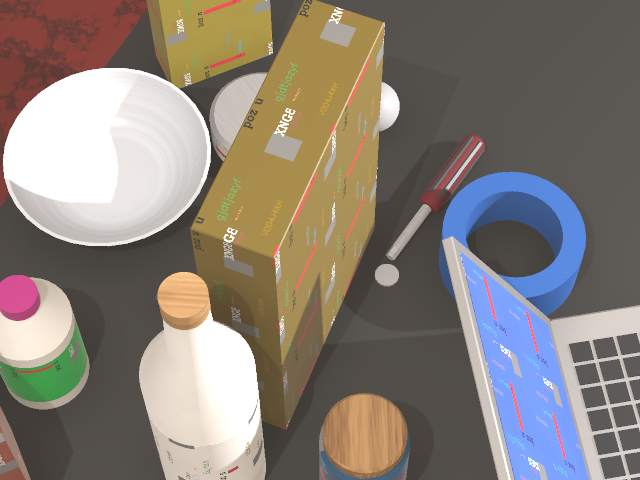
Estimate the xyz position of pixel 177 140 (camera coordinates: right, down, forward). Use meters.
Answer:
(-0.118, -0.082, 1.313)

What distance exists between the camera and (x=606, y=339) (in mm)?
1229

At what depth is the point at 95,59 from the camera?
2280mm

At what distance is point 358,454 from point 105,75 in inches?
16.45

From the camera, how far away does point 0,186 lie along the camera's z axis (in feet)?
7.16

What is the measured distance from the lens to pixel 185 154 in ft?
4.28

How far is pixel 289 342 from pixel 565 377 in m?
0.24

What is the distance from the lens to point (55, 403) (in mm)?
1213

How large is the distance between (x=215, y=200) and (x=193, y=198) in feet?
0.94

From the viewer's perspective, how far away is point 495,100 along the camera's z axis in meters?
1.35

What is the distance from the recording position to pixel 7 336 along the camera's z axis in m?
1.13

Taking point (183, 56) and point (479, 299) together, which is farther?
point (183, 56)

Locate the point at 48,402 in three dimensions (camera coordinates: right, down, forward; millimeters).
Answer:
(-207, 124, 1208)

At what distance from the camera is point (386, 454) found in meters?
1.09

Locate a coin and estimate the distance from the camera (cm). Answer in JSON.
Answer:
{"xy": [386, 275], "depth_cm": 126.8}

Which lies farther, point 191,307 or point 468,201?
point 468,201

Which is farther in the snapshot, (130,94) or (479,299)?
(130,94)

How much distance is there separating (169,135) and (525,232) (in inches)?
11.99
